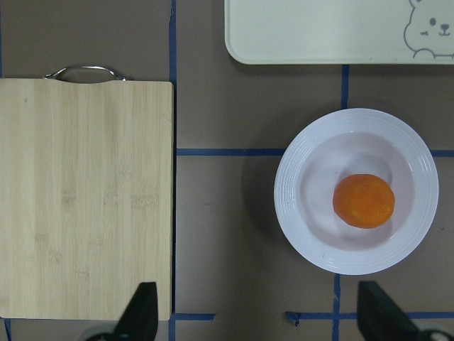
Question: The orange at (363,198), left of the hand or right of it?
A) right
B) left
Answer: A

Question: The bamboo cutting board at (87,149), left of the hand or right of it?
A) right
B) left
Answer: B

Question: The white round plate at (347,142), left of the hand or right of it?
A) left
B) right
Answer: B

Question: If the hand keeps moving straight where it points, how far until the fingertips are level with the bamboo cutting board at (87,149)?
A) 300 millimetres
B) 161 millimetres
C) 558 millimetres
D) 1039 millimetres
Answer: A

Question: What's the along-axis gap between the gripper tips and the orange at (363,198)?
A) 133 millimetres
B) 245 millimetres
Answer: B

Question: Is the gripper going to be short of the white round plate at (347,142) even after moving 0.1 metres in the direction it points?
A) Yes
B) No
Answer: A

